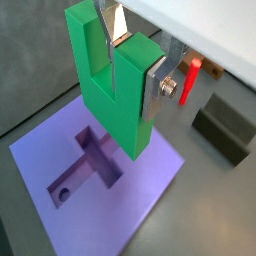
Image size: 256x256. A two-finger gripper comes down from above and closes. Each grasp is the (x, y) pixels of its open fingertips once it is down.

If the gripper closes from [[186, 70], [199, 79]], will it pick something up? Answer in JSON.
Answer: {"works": true}

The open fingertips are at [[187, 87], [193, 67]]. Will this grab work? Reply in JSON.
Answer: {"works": true}

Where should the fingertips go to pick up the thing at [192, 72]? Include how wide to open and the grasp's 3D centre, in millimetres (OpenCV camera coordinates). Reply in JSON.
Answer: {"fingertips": [[182, 72], [199, 81]], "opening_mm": 43, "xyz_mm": [160, -95, 377]}

